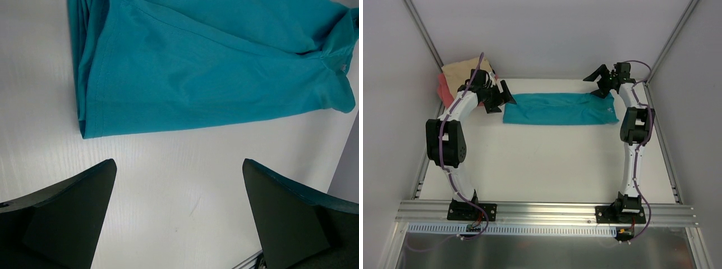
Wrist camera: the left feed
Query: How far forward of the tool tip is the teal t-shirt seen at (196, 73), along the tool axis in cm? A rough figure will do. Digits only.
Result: 15
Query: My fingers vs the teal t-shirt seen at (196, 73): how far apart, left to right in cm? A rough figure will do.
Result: 2 right
